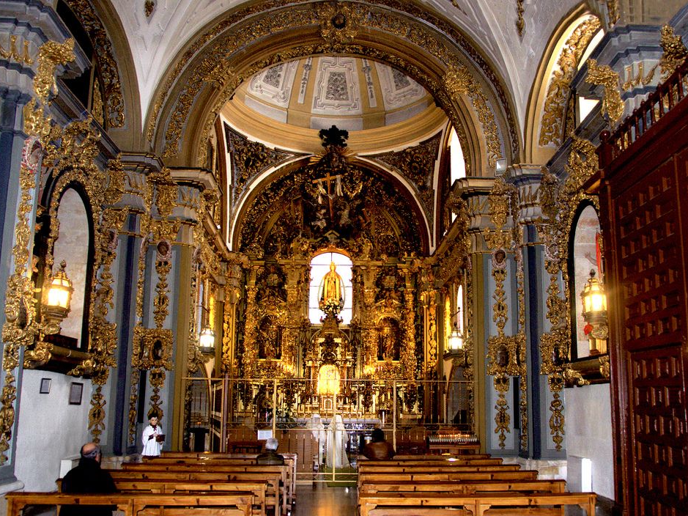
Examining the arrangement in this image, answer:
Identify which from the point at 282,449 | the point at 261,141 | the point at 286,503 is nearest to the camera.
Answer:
the point at 286,503

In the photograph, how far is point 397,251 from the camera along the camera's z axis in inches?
971

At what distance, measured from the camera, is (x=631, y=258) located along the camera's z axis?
7480 mm

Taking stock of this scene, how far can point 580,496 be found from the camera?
7405mm

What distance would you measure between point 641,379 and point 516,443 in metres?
7.05

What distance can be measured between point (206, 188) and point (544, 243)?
702cm

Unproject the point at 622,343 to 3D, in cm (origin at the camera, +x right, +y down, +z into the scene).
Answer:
(288, 88, 763)

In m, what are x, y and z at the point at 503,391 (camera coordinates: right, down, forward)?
(3.05, 2.54, 14.10)

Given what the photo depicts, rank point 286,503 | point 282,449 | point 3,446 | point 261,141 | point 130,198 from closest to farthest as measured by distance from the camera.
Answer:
point 3,446
point 286,503
point 130,198
point 282,449
point 261,141

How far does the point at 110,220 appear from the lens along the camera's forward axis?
12762mm

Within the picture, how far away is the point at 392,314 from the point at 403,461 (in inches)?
504

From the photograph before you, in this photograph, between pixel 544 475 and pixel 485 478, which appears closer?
pixel 485 478

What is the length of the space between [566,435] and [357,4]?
9.39 meters

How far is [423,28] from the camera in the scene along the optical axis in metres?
15.3

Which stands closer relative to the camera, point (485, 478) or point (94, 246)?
point (485, 478)

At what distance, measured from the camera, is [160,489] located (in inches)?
319

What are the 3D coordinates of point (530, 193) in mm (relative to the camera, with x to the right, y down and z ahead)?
(3426, -1189, 13544)

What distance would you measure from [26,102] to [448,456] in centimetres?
815

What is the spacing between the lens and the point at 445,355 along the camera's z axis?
20.4m

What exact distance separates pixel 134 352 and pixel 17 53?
6.73 m

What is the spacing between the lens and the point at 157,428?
43.1 feet

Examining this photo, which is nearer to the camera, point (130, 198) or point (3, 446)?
point (3, 446)

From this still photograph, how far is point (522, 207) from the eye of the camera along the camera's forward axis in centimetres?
1364
